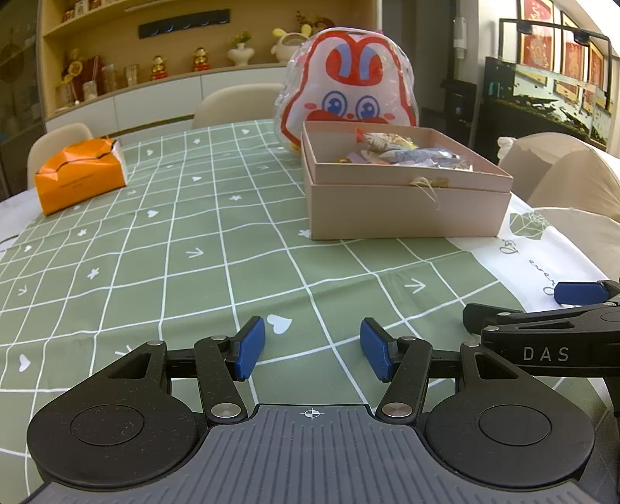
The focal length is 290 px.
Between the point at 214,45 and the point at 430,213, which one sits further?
the point at 214,45

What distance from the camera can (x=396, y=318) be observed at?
0.174m

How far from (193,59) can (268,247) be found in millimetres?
1442

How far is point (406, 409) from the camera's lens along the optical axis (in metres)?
0.061

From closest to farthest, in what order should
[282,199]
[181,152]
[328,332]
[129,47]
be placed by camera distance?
[328,332], [282,199], [181,152], [129,47]

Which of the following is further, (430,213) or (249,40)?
(249,40)

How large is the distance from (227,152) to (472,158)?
1.264 feet

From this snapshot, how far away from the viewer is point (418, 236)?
0.827ft

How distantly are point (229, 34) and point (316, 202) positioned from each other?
57.88 inches

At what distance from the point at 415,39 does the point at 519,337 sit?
3299mm

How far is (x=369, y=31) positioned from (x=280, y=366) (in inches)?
17.07

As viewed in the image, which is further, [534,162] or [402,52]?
[534,162]

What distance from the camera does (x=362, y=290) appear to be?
0.194 metres

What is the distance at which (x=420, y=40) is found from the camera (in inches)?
87.94

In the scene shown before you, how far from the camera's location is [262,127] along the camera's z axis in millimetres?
543

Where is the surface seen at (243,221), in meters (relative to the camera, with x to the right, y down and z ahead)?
(-0.065, -0.033, 0.273)

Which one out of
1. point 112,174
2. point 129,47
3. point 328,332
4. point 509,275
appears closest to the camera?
point 328,332

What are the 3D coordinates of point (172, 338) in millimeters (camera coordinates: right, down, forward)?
(-84, 50, 157)

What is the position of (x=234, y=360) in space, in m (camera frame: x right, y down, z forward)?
(-0.027, 0.037, 0.097)

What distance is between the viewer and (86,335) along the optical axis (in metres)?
0.151

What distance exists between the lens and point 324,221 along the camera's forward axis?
23.7 centimetres

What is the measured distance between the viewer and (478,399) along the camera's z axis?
58 millimetres

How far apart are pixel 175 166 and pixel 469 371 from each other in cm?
48.8
